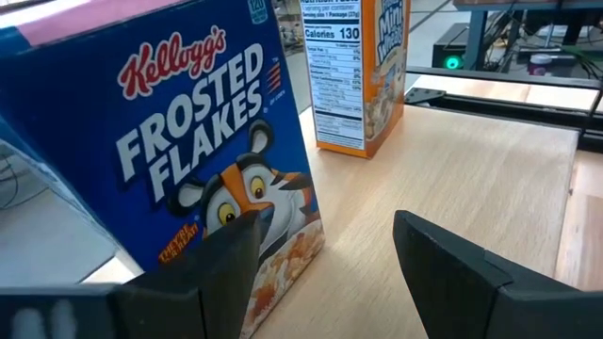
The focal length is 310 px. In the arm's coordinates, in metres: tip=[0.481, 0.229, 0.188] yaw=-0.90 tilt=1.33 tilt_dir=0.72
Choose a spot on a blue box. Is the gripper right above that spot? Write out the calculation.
Blue box: at (188, 141)
Where the gripper would land: (344, 298)
Gap right in the picture ~ -0.032 m
Gap up in the picture ~ -0.010 m, ignoring height (the point only appears above the landing spot because of the viewpoint)
Picture right, in the arm's axes = (cos(yaw), sin(yaw)) = (cos(-0.90), sin(-0.90)) = (0.622, -0.783)
Picture up, in the arm's axes = (-sin(yaw), cos(yaw)) = (0.783, 0.622)
Move = gap right * picture right + gap up * picture up = -0.032 * (0.622, -0.783) + (-0.010) * (0.783, 0.622) = (-0.028, 0.019) m
Target = tip + move = (0.481, 0.229) + (-0.028, 0.019) = (0.453, 0.248) m
Distance to move = sqrt((-0.028)**2 + 0.019**2) = 0.034 m
Lined up (within 0.02 m)? 0.034 >= 0.02, so no
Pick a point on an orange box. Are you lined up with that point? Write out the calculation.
Orange box: at (363, 76)
Where the gripper would land: (344, 298)
Gap right in the picture ~ 0.027 m
Gap up in the picture ~ 0.092 m
Picture right, in the arm's axes = (cos(yaw), sin(yaw)) = (cos(-0.90), sin(-0.90)) = (0.622, -0.783)
Picture up, in the arm's axes = (-sin(yaw), cos(yaw)) = (0.783, 0.622)
Move = gap right * picture right + gap up * picture up = 0.027 * (0.622, -0.783) + 0.092 * (0.783, 0.622) = (0.089, 0.036) m
Target = tip + move = (0.481, 0.229) + (0.089, 0.036) = (0.570, 0.265) m
Distance to move = sqrt(0.089**2 + 0.036**2) = 0.096 m
Lined up (within 0.02 m)? 0.096 >= 0.02, so no
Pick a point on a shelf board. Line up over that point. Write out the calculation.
Shelf board: at (452, 161)
Where the gripper would land: (344, 298)
Gap right in the picture ~ 0.079 m
Gap up in the picture ~ 0.084 m
Picture right, in the arm's axes = (cos(yaw), sin(yaw)) = (cos(-0.90), sin(-0.90)) = (0.622, -0.783)
Picture up, in the arm's axes = (-sin(yaw), cos(yaw)) = (0.783, 0.622)
Move = gap right * picture right + gap up * picture up = 0.079 * (0.622, -0.783) + 0.084 * (0.783, 0.622) = (0.115, -0.010) m
Target = tip + move = (0.481, 0.229) + (0.115, -0.010) = (0.596, 0.219) m
Distance to move = sqrt(0.115**2 + (-0.010)**2) = 0.115 m
Lined up before moving (within 0.02 m)? 0.115 >= 0.02, so no
